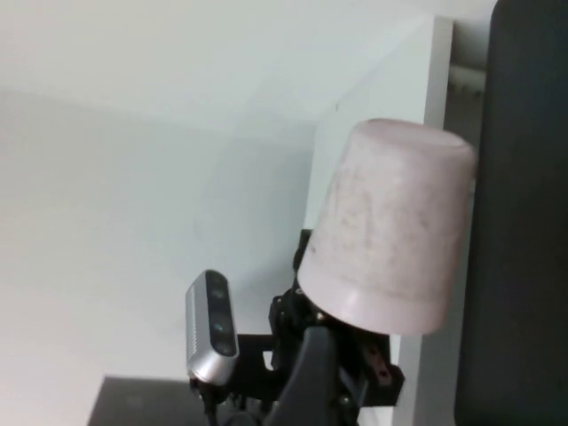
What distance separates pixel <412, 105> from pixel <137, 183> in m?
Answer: 0.84 metres
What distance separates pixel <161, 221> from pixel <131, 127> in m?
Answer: 0.26 metres
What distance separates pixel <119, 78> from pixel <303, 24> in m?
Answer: 0.50 metres
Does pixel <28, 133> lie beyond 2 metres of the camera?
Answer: no
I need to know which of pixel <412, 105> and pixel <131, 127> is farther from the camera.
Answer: pixel <131, 127>
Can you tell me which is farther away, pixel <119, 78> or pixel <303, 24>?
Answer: pixel <119, 78>
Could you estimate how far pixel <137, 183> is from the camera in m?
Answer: 1.42 metres
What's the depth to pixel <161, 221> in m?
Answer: 1.43 metres
